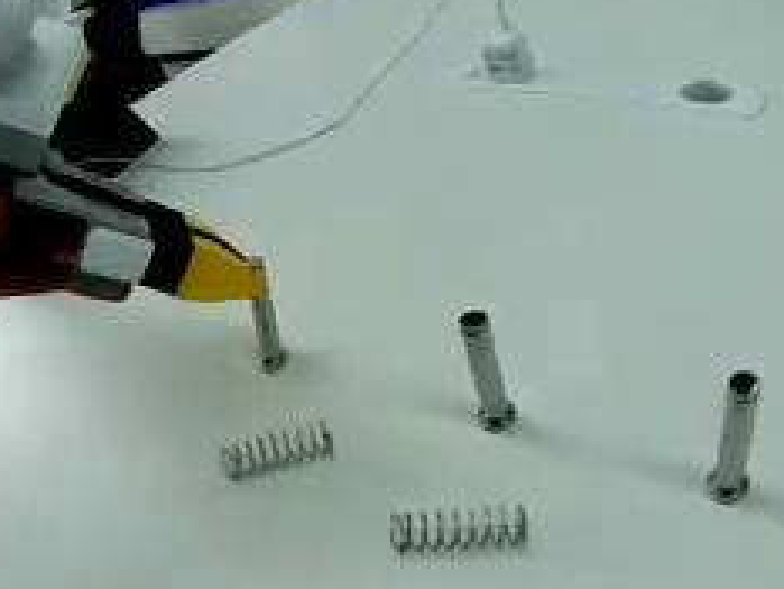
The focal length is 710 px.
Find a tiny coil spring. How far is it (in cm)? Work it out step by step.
Pixel: (435, 526)
Endpoints: (392, 528), (526, 528)
Size in pixels = 526 - 392 = 134 px
Actual size ≈ 5.2 cm
Depth = focal length · actual size / size in pixels = 710 · 5.2 / 134 = 27.6 cm
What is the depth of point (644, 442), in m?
0.264
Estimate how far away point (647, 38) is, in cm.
55.7
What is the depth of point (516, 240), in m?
0.390
